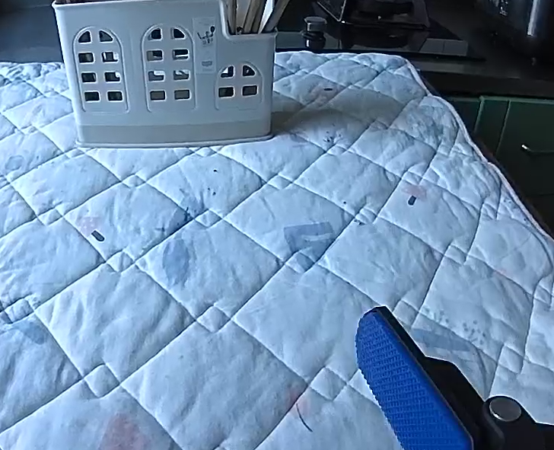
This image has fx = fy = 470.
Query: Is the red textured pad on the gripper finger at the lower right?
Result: The textured pad at the lower right is blue, not red.
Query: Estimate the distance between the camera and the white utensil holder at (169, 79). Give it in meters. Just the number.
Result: 0.386
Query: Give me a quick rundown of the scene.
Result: A pale quilted cloth with faded printed marks covers most of the view, with a plastic holder full of thin sticks or utensils standing on it. A blue and black gripper finger comes in at the lower right. Behind the cloth there's a dark counter with what looks like a stove, and green cabinet fronts on the right.
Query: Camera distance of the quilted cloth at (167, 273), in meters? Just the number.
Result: 0.302
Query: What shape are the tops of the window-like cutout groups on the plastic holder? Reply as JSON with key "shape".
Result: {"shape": "arched"}
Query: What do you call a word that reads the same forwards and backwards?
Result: It's called a palindrome.
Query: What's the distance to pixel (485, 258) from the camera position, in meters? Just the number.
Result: 0.337
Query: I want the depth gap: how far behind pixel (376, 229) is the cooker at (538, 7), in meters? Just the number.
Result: 0.391
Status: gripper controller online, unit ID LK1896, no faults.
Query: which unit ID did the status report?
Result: The status reported unit ID LK1896.
